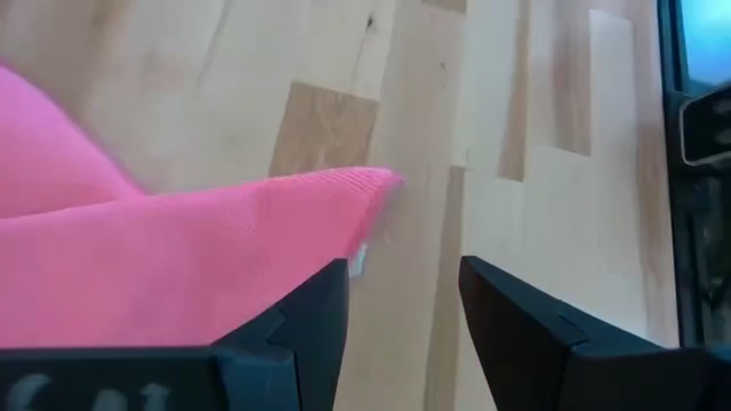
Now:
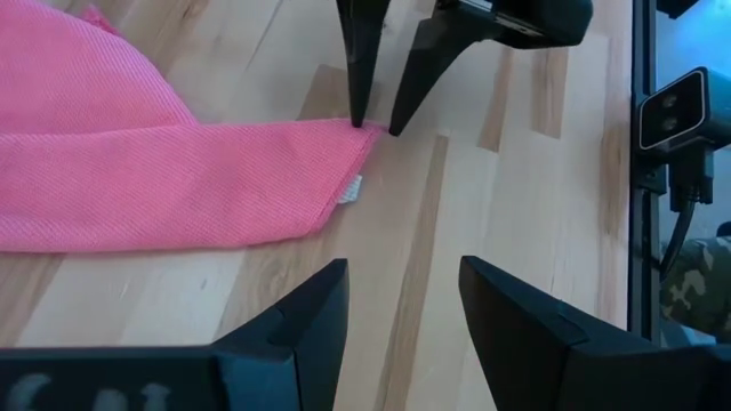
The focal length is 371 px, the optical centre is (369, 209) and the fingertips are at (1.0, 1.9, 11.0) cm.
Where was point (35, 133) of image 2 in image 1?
out of view
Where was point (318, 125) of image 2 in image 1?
[308, 179]
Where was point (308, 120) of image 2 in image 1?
[294, 174]
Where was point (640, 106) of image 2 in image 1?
[678, 109]
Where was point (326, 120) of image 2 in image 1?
[318, 172]
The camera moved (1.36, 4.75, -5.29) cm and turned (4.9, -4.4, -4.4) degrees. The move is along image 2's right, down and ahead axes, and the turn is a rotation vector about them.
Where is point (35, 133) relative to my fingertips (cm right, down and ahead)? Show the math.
Same point in image 1: out of view, so can't triangulate
Estimated depth ~ 20.3 cm
Right of the camera ~ -18.5 cm
Down from the camera ~ -4.2 cm
From the fingertips = (right, down, depth) - fingertips = (-18.5, -4.2, 20.3) - (1.0, 1.9, 11.0) = (-19.5, -6.1, 9.3) cm
Would the fingertips close on that exact spot? no
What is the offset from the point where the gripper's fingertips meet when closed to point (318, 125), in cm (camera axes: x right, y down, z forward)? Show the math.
Same point in image 1: (308, 179)
Lens distortion: small
Corrected for the turn = (308, 179) rotated by (-4.9, 4.4, 4.4) degrees = (338, 207)
Parallax in y = 207 - 125 = 82 px
Pixels from centre = 207 - 209 = -2 px
Depth = (focal length * move down - pixels from centre * move ahead) / parallax = (371 * 4.75 - (-2) * (-5.29)) / 82 = (1762.25 - 10.58) / 82 = 1751.67 / 82 = 21.4 cm
Right of the camera = (x - centre x) * depth / focal length = (318 - 369) * 21.4 / 371 = -2.9 cm
Down from the camera = (y - centre y) * depth / focal length = (125 - 209) * 21.4 / 371 = -4.8 cm
From the fingertips = (right, down, depth) - fingertips = (-2.9, -4.8, 21.4) - (1.0, 1.9, 11.0) = (-3.9, -6.7, 10.4) cm
Would the fingertips close on that exact spot? no
